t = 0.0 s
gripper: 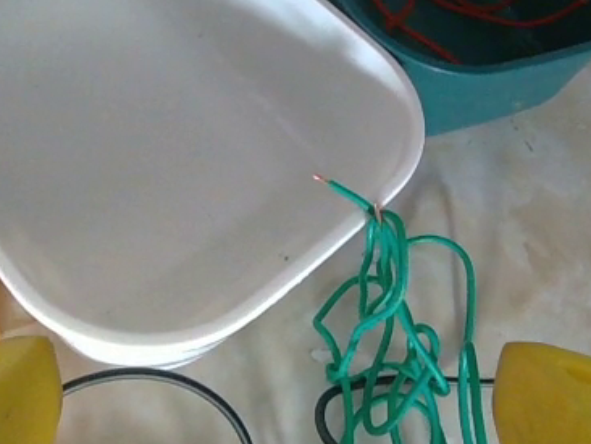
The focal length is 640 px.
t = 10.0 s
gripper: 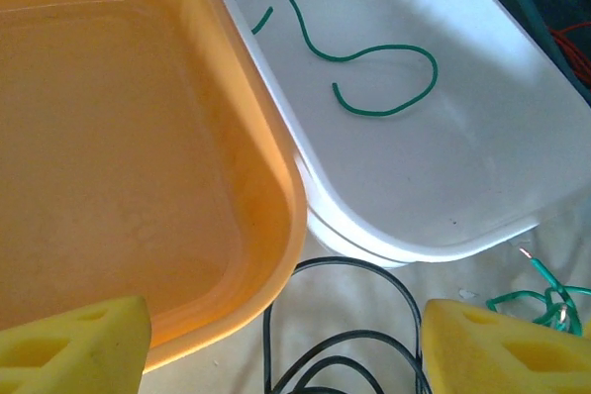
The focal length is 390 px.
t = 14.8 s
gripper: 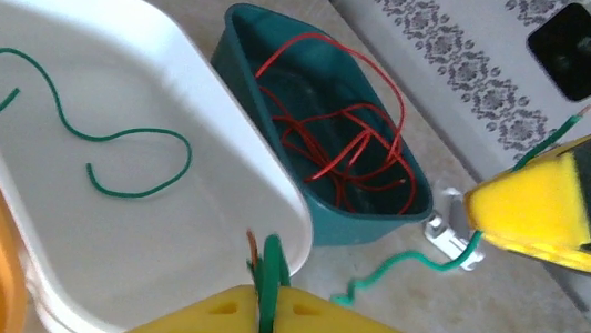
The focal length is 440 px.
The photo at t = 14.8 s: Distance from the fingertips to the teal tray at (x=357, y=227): 23.1 cm.
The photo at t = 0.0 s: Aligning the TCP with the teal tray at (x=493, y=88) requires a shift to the right.
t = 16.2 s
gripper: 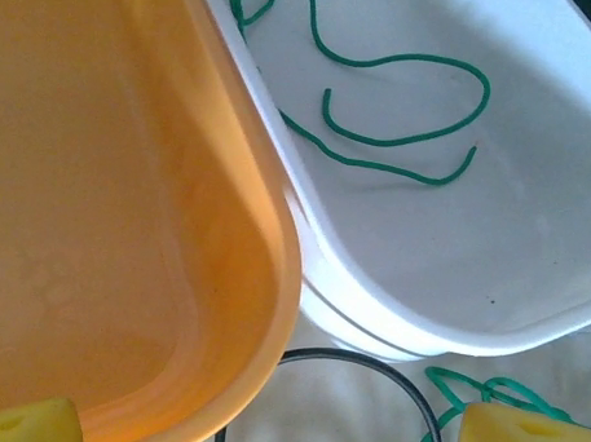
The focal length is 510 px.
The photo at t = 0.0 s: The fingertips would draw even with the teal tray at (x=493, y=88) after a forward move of 19.2 cm.
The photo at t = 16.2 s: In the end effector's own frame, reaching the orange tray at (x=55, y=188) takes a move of 8.0 cm left, 0.7 cm up and 10.9 cm forward.
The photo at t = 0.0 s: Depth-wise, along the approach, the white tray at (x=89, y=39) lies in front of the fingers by 23.2 cm.
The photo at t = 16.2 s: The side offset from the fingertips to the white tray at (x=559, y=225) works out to 13.5 cm right.
